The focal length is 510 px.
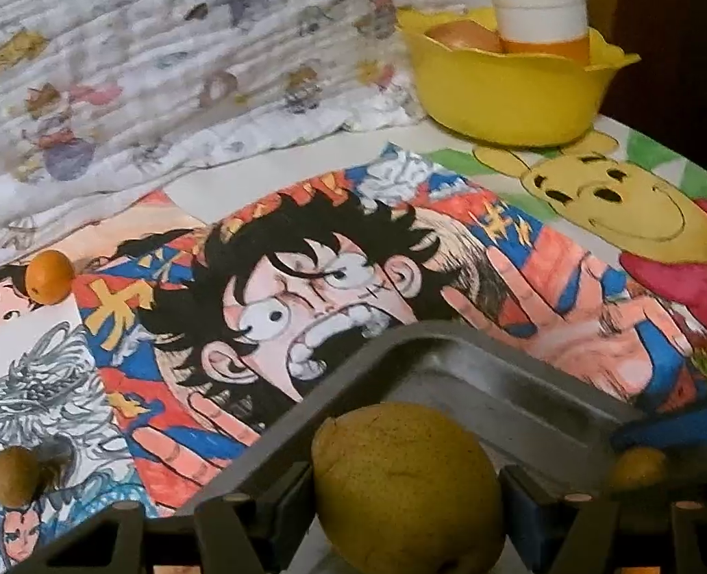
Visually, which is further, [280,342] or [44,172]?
[44,172]

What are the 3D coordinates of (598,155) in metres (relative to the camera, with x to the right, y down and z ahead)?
(0.221, -0.128, 0.419)

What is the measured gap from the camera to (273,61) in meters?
0.398

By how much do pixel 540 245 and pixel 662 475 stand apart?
6.64 inches

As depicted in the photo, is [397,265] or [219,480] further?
[397,265]

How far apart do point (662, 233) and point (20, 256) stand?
0.474 m

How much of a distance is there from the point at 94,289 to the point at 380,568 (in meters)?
0.252

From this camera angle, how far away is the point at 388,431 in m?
0.135

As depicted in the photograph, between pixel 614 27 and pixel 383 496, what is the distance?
0.514 m

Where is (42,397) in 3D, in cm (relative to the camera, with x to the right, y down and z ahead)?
(-17.1, 5.3, 23.4)

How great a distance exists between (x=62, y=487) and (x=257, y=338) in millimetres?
126

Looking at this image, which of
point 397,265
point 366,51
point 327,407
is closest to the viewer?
point 327,407

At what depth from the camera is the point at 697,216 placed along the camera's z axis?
0.339 meters

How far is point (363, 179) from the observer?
1.234 ft

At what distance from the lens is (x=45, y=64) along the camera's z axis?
0.282 meters

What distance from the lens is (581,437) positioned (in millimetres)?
200

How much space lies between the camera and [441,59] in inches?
14.79

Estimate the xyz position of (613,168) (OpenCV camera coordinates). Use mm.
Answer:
(226, -112, 401)

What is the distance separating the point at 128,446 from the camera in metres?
0.209

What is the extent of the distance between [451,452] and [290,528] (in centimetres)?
4.7

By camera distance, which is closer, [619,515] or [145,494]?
[619,515]

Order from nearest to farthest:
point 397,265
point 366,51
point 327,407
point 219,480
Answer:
point 219,480, point 327,407, point 397,265, point 366,51

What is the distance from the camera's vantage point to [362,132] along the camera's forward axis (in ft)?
1.504
